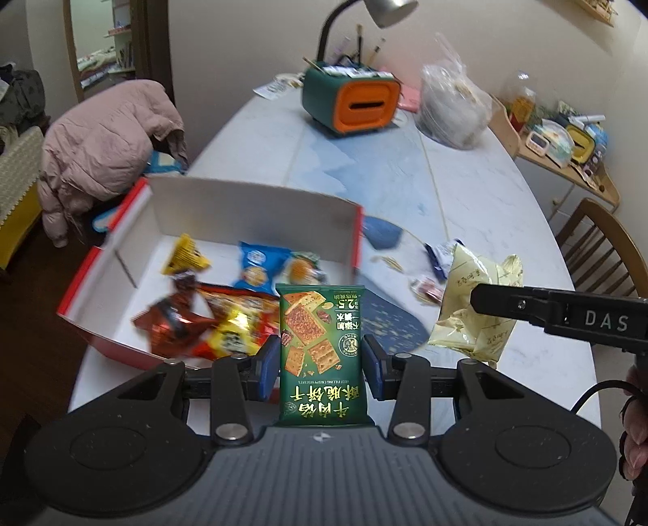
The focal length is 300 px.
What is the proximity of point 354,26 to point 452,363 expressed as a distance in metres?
1.05

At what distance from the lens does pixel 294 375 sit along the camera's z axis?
0.14m

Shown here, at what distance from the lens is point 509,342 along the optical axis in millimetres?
373

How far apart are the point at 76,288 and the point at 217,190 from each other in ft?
0.66

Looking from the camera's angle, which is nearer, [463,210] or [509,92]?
[463,210]

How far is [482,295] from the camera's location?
0.541 ft

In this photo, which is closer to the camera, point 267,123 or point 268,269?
point 268,269

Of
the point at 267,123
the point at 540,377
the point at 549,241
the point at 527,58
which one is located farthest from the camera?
the point at 527,58

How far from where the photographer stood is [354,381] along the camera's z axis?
0.14 m

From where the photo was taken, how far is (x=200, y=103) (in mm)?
1076

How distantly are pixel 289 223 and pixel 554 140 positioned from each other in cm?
96.9

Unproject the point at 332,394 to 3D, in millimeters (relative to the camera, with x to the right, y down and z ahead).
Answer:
(6, 60, 137)

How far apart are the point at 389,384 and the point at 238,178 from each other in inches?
19.38

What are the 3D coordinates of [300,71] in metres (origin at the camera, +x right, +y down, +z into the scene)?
(-0.073, -0.731, 0.943)

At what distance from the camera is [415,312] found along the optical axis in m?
0.39

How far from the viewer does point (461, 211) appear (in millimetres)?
538

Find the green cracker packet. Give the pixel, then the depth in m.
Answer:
[322, 348], 0.146 m

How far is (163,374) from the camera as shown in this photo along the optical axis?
0.08 metres
